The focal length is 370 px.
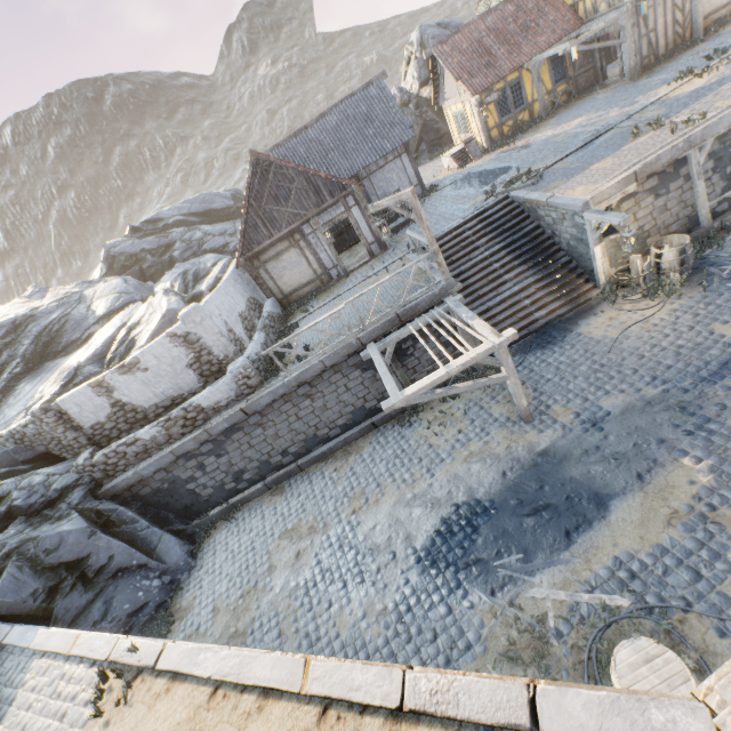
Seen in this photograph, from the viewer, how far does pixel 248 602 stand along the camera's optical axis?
407 inches

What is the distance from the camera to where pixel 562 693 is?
11.8 ft

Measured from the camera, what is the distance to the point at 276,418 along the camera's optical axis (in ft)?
41.6

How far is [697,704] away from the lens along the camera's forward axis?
3.15 metres

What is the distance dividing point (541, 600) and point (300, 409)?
8.51 meters

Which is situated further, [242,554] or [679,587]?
[242,554]

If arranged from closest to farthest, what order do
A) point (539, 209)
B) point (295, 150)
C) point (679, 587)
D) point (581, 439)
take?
point (679, 587) < point (581, 439) < point (539, 209) < point (295, 150)

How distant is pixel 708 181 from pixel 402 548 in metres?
14.6

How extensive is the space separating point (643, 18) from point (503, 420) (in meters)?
20.3

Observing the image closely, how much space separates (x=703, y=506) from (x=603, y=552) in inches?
79.1

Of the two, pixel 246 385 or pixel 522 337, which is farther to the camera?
pixel 522 337

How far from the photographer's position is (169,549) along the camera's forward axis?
40.5 feet

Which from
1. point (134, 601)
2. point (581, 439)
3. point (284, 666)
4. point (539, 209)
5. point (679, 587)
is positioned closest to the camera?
point (284, 666)

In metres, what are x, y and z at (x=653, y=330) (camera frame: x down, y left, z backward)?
(-0.99, -8.23, -10.43)

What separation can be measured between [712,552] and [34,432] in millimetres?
18982

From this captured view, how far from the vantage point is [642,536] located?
7.05 m

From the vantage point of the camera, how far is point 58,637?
25.7ft

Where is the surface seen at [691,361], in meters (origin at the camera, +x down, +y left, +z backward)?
(-0.10, -8.20, -9.19)

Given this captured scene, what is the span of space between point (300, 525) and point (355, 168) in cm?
1711

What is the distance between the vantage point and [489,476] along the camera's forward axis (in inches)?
376

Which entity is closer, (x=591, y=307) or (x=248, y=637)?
(x=248, y=637)

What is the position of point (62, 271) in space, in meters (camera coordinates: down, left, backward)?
(-19.63, 63.16, -76.12)

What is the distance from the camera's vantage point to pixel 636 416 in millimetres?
8844
